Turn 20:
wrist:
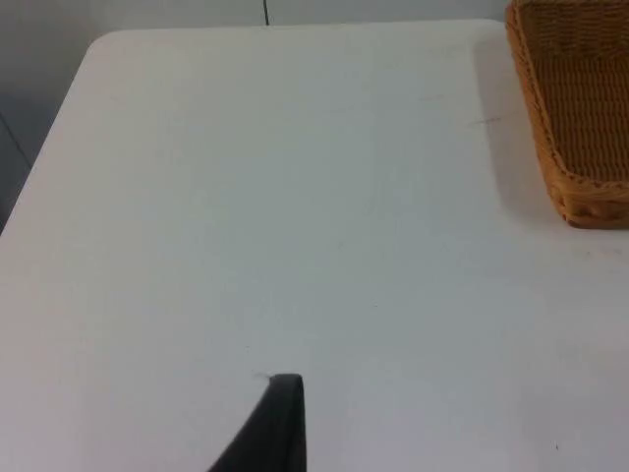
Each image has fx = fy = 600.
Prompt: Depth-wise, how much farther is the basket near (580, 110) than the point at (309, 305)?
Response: 13.9cm

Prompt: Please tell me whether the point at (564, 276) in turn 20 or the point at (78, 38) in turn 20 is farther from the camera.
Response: the point at (78, 38) in turn 20

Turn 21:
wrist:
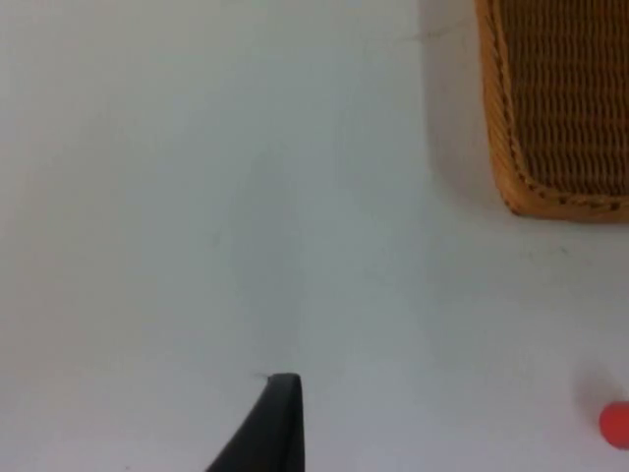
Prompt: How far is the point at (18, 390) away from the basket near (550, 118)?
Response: 38.3cm

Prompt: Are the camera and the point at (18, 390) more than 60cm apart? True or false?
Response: false

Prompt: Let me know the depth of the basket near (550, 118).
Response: 43.0cm

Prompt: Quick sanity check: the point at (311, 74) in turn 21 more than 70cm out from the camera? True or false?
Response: false

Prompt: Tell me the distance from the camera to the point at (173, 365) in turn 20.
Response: 44.4cm

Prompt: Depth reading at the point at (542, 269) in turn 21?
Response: 39.7cm

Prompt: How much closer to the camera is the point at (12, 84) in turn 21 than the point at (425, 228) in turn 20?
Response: 11.8cm

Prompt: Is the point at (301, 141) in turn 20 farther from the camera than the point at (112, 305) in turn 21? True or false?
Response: true

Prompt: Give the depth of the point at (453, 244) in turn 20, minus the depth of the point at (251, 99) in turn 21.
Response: 8.9cm

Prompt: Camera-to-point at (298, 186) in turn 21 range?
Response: 40.0cm

